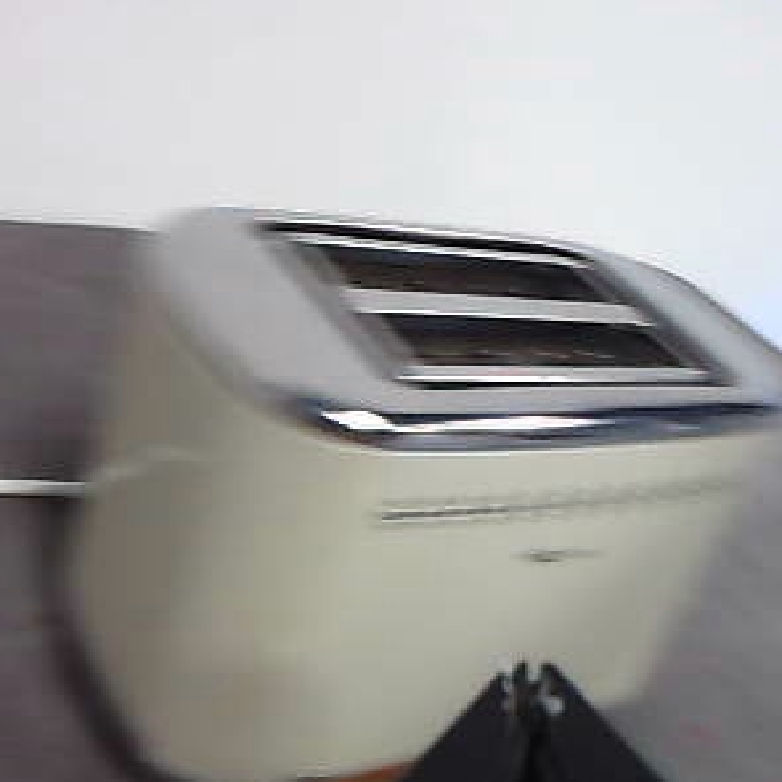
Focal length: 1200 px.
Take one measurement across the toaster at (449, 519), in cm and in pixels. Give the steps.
True size ≈ 24.1 cm
Edge pixels: (91, 484), (711, 545)
Size in the image = √((711 - 91)² + (545 - 484)²) = 623 px
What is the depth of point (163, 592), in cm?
40.0
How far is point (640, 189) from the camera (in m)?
1.094
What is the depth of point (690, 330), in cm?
51.3
